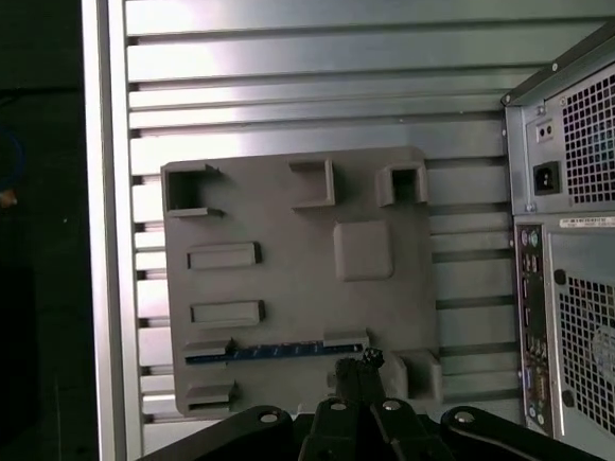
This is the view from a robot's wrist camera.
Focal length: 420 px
A gripper closing on the grey holder block at (401, 180) needs an opening of about 3.9 centimeters.
The grey holder block at (401, 180) has a depth from the camera of 33.4 centimeters.
